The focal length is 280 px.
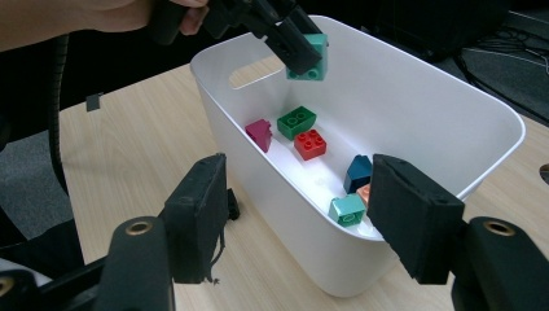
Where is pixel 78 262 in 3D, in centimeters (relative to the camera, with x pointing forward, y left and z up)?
(36.1, 25.3, -13.9)

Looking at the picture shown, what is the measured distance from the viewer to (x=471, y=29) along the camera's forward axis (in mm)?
1581

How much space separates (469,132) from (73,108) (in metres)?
0.568

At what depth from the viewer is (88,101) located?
1.597ft

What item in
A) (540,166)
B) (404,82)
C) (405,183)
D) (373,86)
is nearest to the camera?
(405,183)

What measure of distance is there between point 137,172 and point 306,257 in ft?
0.858

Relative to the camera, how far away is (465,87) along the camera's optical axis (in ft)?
0.775

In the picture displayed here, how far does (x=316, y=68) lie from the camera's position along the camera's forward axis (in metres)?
0.220

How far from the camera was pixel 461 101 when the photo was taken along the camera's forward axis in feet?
0.800

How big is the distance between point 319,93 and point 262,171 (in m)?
0.219

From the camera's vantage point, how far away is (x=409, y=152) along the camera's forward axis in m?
0.315

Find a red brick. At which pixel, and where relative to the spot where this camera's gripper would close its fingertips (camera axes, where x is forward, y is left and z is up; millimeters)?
(310,143), offset (251, -38, 22)

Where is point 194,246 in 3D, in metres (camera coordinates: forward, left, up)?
(0.072, 0.020, -0.024)

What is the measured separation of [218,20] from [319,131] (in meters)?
0.249

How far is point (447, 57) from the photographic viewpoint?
1.662m

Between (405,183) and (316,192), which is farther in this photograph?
(316,192)

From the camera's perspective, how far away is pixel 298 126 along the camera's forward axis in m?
0.383

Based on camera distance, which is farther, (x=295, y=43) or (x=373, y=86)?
(x=373, y=86)
